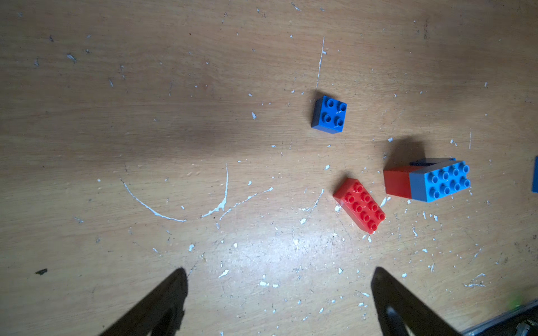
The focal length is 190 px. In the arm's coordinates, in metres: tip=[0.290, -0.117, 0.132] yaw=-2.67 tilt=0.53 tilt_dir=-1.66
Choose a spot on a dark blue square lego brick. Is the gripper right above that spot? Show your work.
Dark blue square lego brick: pixel (329, 109)
Where the gripper would land: (239, 212)
Gap right in the image ≈ 0.101 m
Gap up in the image ≈ 0.111 m
Image right, in the arm's axes = (cos(yaw), sin(yaw)) = (cos(-2.67), sin(-2.67)) = (-0.891, -0.454)
Image up, in the arm's axes = (-sin(yaw), cos(yaw)) = (0.454, -0.891)
Move = gap right × image right + gap up × image up = 0.101 × (-0.891, -0.454) + 0.111 × (0.454, -0.891) = (-0.040, -0.145) m
Goal = tip + move = (0.290, -0.117) + (-0.040, -0.145) = (0.250, -0.262) m
Distance to move = √((-0.040)² + (-0.145)²) = 0.150 m
Lined up (within 0.02 m)? 0.150 ≥ 0.02, so no
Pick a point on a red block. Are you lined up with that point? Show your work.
Red block: pixel (352, 196)
Where the gripper would land: (239, 212)
Gap right in the image ≈ 0.133 m
Gap up in the image ≈ 0.015 m
Image right, in the arm's axes = (cos(yaw), sin(yaw)) = (cos(-2.67), sin(-2.67)) = (-0.891, -0.454)
Image up, in the arm's axes = (-sin(yaw), cos(yaw)) = (0.454, -0.891)
Move = gap right × image right + gap up × image up = 0.133 × (-0.891, -0.454) + 0.015 × (0.454, -0.891) = (-0.112, -0.074) m
Goal = tip + move = (0.290, -0.117) + (-0.112, -0.074) = (0.178, -0.191) m
Distance to move = √((-0.112)² + (-0.074)²) = 0.134 m
Lined up (within 0.02 m)? 0.134 ≥ 0.02, so no
